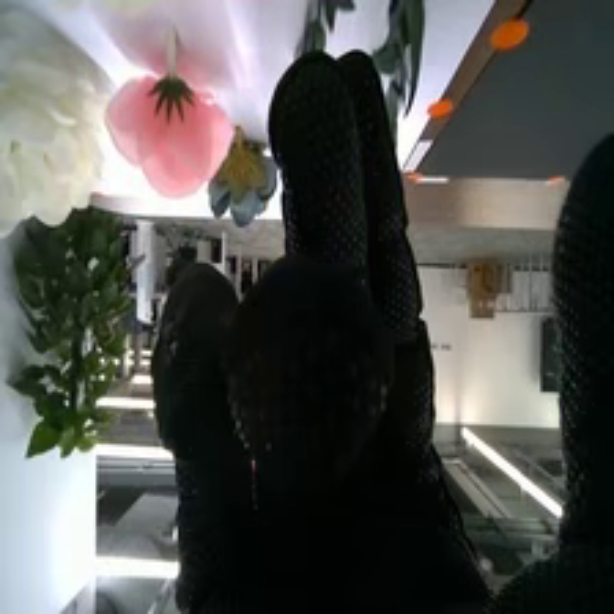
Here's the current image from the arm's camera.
Prompt: Between the pink flower at pixel column 168, row 135 and the white bloom at pixel column 45, row 121, how far is it in cm? Answer in JSON.
Response: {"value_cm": 6.3}

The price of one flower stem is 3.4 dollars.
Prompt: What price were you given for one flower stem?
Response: One flower stem is 3.4 dollars.

Prompt: I'm wondering how far the surface at column 45, row 61 is from the surface at column 143, row 121. Give it in cm. Answer in JSON.
Response: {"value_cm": 5.0}

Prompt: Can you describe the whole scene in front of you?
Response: Dark, textured gripper fingers fill the middle of my view, with another dark shape at the right edge. Around them on the left and top are a large white flower, a pink flower, a small blue-grey flower and some green leaves. Behind is a bright indoor space that appears upside down, with strips of light and a dark panel near orange spots.

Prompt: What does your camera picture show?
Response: It shows dark gripper fingers close to the camera, with several flowers and green leaves beside them in a brightly lit indoor space that looks upside down.

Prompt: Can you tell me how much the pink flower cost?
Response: No, I can't tell its cost from what I see.

